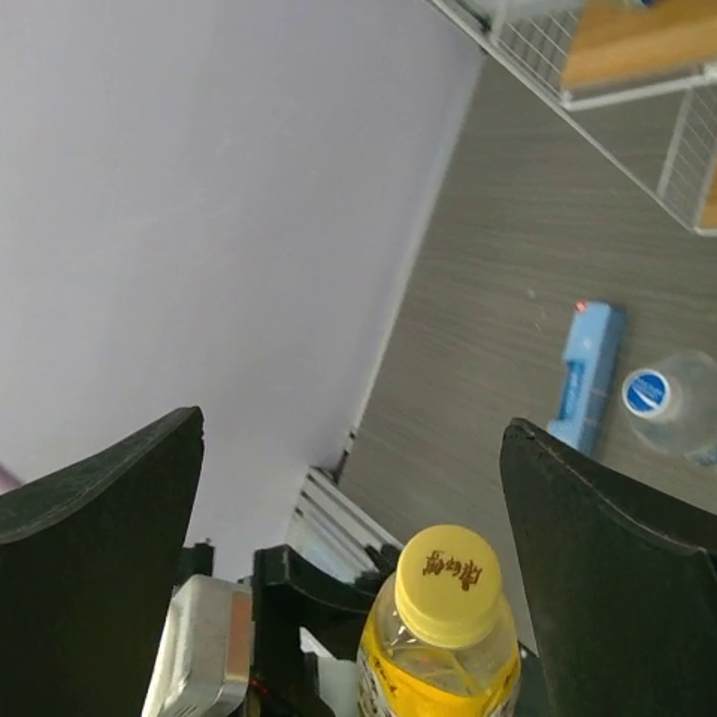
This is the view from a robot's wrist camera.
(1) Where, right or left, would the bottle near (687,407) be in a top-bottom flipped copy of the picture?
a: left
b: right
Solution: b
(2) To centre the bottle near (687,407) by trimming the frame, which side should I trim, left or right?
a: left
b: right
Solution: a
